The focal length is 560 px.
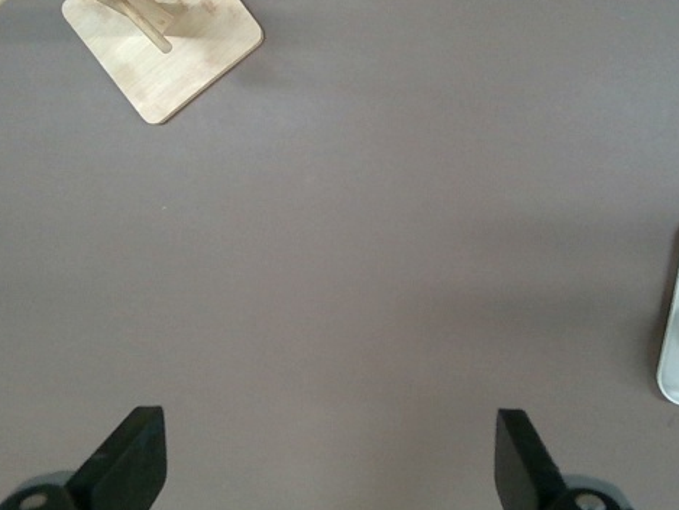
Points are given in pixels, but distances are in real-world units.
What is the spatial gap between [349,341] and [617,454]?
33.7cm

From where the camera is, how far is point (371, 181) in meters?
0.612

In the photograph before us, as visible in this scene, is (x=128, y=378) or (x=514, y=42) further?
(x=128, y=378)

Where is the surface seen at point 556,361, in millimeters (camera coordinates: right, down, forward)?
(246, 120, 629)

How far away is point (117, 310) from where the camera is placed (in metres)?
0.659

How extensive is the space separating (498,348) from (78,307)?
0.483 m

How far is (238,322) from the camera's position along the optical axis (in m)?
0.650

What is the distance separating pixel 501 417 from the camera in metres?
0.142

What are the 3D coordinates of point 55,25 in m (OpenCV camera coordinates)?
(-0.309, -0.250, 0.610)

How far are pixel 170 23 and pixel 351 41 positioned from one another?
190mm

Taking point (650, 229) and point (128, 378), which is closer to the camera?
point (650, 229)

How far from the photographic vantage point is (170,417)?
0.677 m

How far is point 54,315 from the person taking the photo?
2.185ft

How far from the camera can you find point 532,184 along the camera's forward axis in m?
0.599

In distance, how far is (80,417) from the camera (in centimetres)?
68.5

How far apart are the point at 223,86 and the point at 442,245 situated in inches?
11.63

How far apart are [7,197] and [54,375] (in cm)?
21.3

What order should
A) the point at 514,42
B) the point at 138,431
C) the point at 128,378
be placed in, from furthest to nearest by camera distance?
1. the point at 128,378
2. the point at 514,42
3. the point at 138,431

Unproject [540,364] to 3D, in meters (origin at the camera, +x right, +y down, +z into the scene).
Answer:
(0.228, 0.124, 0.631)

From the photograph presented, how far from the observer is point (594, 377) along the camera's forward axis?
0.629m

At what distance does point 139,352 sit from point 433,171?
39.6 cm

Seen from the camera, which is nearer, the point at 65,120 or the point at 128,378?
the point at 65,120

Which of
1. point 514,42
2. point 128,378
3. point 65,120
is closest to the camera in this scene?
point 514,42
